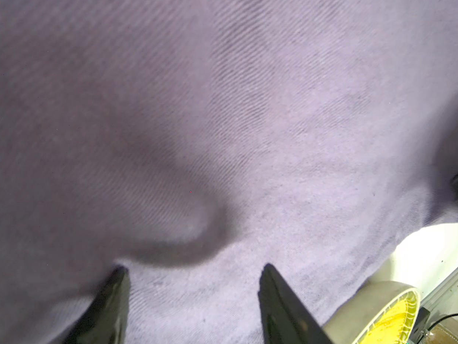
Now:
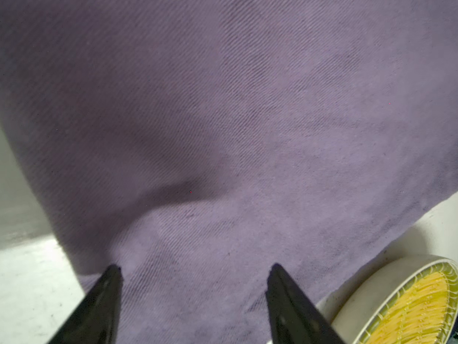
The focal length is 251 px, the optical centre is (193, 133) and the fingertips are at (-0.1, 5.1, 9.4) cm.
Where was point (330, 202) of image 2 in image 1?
[317, 248]
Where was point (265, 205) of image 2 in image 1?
[250, 261]
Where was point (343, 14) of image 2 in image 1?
[363, 49]
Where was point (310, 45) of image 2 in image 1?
[320, 83]
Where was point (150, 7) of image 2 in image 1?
[107, 35]
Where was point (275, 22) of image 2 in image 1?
[282, 55]
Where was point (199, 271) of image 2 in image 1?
[165, 337]
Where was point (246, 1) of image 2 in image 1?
[249, 26]
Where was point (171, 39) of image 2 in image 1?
[141, 79]
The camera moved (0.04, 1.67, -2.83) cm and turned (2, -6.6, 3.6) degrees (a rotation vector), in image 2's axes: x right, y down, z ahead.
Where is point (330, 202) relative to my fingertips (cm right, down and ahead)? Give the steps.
In image 1: (317, 248)
Lens distortion: small
Corrected for the turn = (317, 248) rotated by (-2, 6.6, -3.6) degrees = (366, 258)
Shift in y = 258 - 202 = 56 px
Pixels from centre = 258 - 133 = 125 px
Depth = (focal length * move down - pixels from centre * move ahead) / shift = (251 * 1.67 - 125 * (-2.83)) / 56 = (419.17 - (-353.75)) / 56 = 772.92 / 56 = 13.8 cm
Right of the camera ~ 7.6 cm
Down from the camera ~ 3.6 cm
From the fingertips = (right, down, depth) - fingertips = (7.6, 3.6, 13.8) - (-0.1, 5.1, 9.4) = (7.7, -1.5, 4.4) cm
Between the fingers? no
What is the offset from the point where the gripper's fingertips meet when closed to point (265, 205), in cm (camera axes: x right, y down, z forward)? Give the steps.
In image 1: (250, 261)
Lens distortion: small
Corrected for the turn = (250, 261) rotated by (-2, 6.6, -3.6) degrees = (292, 272)
Shift in y = 272 - 205 = 67 px
Pixels from centre = 272 - 133 = 139 px
Depth = (focal length * move down - pixels from centre * move ahead) / shift = (251 * 1.67 - 139 * (-2.83)) / 67 = (419.17 - (-393.37)) / 67 = 812.54 / 67 = 12.1 cm
Right of the camera ~ 3.5 cm
Down from the camera ~ 3.3 cm
From the fingertips = (right, down, depth) - fingertips = (3.5, 3.3, 12.1) - (-0.1, 5.1, 9.4) = (3.6, -1.8, 2.7) cm
Between the fingers? no
